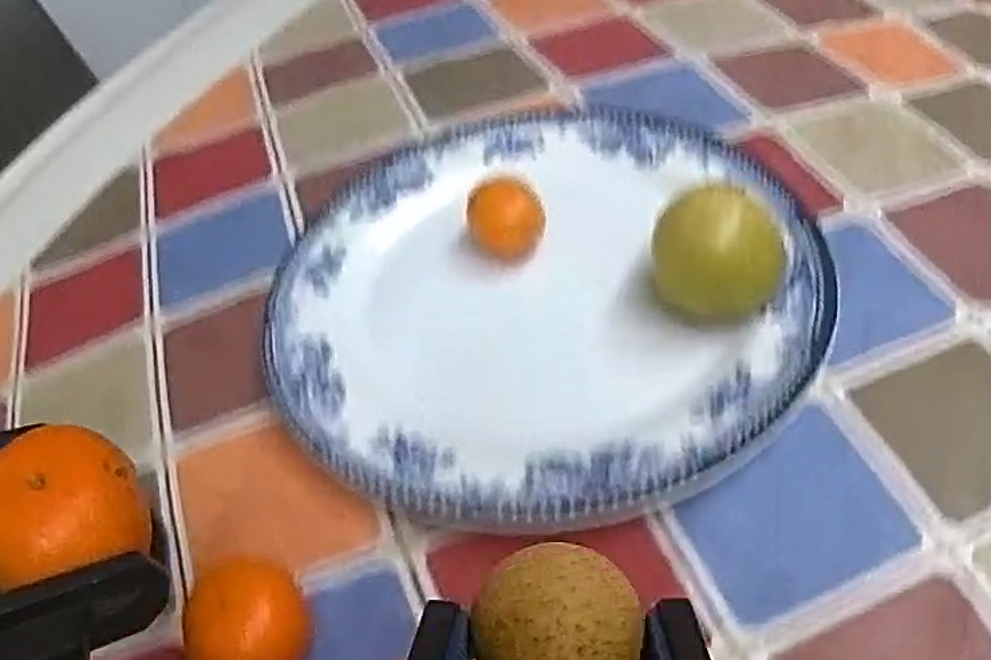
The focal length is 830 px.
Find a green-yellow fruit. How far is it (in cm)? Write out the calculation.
Location: (718, 251)
Endpoints: (718, 184), (718, 321)
Size in the image = 321 - 184 = 137 px
True size ≈ 4.8 cm
Distance = focal length × true size / size in the image = 830 × 4.8 / 137 = 29.1 cm
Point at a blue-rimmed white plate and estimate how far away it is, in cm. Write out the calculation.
Location: (465, 390)
Endpoints: (264, 344), (835, 295)
Size in the image = √((835 - 264)² + (344 - 295)²) = 573 px
True size ≈ 21.2 cm
Distance = focal length × true size / size in the image = 830 × 21.2 / 573 = 30.7 cm
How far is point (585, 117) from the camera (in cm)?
37.0
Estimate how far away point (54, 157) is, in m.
0.448
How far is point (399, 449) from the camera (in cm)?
26.6
